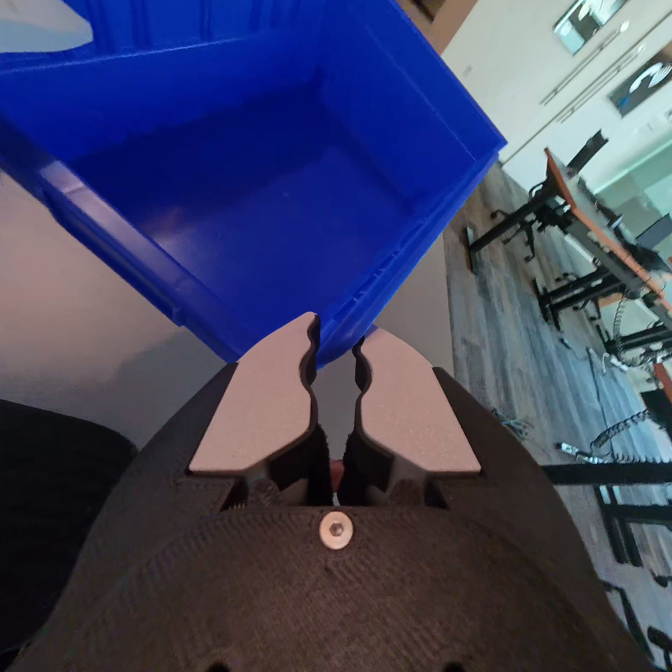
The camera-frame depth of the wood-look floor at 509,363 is 202 centimetres.
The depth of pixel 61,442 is 20 centimetres.
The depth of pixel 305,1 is 23 centimetres.
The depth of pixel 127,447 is 22 centimetres.
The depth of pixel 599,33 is 305 centimetres.
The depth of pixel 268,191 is 24 centimetres.
